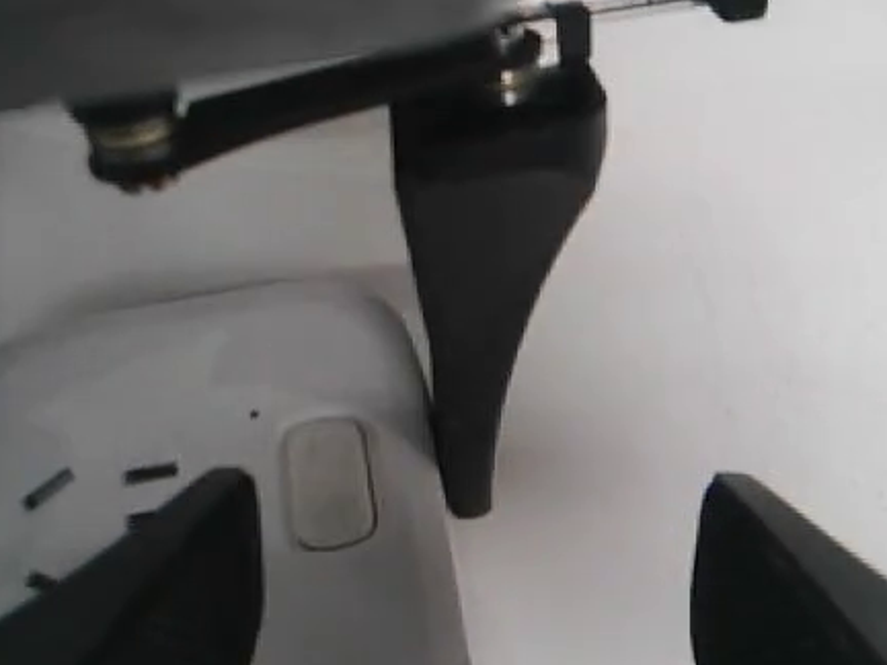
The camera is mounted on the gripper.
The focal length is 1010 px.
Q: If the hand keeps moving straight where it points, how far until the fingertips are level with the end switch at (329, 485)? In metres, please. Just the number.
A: 0.03
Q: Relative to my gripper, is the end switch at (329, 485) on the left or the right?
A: left
